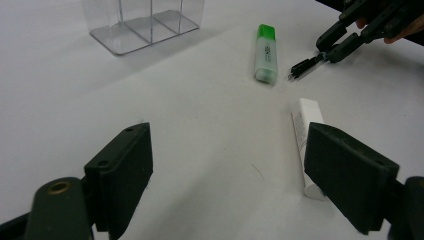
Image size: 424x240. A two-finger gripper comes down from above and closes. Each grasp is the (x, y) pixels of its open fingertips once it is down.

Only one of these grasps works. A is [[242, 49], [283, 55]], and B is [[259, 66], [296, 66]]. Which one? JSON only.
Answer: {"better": "A", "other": "finger_hits_object"}

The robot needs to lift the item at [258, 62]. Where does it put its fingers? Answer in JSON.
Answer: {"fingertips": [[246, 48], [281, 58]]}

